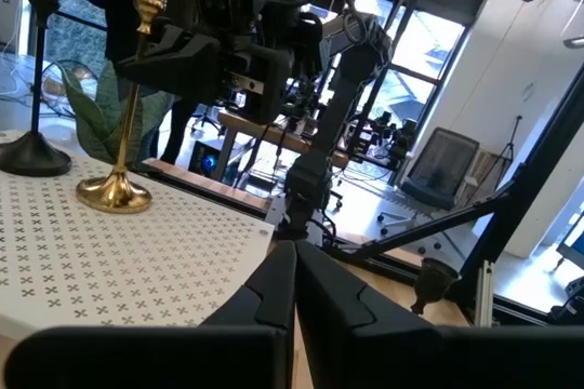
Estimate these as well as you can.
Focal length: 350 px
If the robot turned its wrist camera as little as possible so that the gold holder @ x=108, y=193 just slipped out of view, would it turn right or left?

right

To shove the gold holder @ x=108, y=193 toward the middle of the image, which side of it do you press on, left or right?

left

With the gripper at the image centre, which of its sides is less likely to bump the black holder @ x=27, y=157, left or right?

right

